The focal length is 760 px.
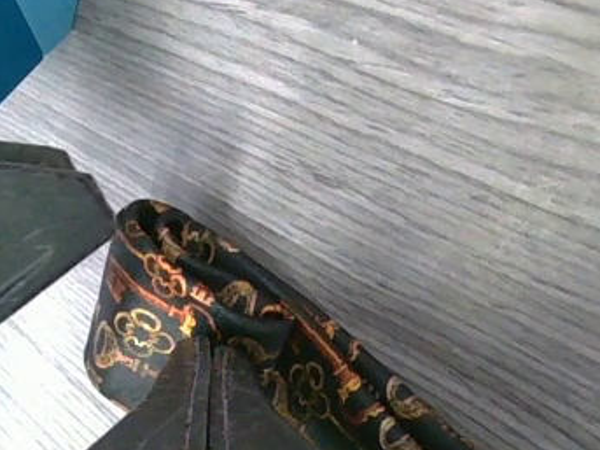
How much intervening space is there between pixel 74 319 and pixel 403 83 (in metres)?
0.117

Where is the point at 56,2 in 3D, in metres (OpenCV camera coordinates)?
(-0.058, -0.053, 0.178)

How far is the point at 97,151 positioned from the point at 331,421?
0.309 feet

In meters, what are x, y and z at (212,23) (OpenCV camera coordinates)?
(-0.018, -0.041, 0.158)

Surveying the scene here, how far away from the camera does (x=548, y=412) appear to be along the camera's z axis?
12.2cm

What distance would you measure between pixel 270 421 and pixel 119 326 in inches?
2.38

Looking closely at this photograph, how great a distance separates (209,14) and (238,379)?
0.261ft

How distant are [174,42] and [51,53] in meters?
0.047

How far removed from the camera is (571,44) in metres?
0.115

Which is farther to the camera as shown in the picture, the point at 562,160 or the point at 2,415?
the point at 2,415

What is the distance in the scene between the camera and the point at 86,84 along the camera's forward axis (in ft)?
0.614

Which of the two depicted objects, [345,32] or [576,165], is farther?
[345,32]

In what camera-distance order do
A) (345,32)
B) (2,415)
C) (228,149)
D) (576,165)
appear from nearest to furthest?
(576,165) → (345,32) → (228,149) → (2,415)

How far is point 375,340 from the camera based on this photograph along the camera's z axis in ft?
0.464

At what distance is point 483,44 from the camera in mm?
123

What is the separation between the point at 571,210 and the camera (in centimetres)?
11.7

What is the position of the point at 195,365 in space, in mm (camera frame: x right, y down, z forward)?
(-18, 24, 126)

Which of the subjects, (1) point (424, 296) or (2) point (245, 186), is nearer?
(1) point (424, 296)

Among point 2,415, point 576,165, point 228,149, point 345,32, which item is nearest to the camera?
point 576,165

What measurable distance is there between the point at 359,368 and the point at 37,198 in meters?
0.064

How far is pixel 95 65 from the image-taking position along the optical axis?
18.4 cm

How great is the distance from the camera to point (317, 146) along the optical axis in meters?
0.145

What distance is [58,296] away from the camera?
206 mm
